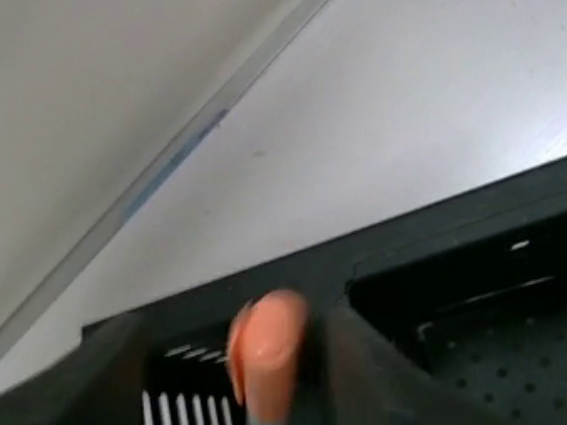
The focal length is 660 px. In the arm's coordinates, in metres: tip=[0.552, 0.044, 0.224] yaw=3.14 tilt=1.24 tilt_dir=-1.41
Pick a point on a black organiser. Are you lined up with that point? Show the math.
Black organiser: at (527, 290)
Spot straight below the gripper: (430, 398)
Gap right in the picture ≈ 0.052 m
Gap up in the picture ≈ 0.038 m
Picture right, in the arm's axes = (cos(yaw), sin(yaw)) = (cos(3.14), sin(3.14)) = (-1.000, 0.002)
Picture up, in the arm's axes = (-sin(yaw), cos(yaw)) = (-0.002, -1.000)
Move = gap right × picture right + gap up × picture up = 0.052 × (-1.000, 0.002) + 0.038 × (-0.002, -1.000) = (-0.052, -0.038) m
New position = tip + move = (0.552, 0.044) + (-0.052, -0.038) = (0.500, 0.006) m
Distance to move = √((-0.052)² + (-0.038)²) = 0.064 m
Lined up (within 0.02 m)? 0.064 ≥ 0.02, so no
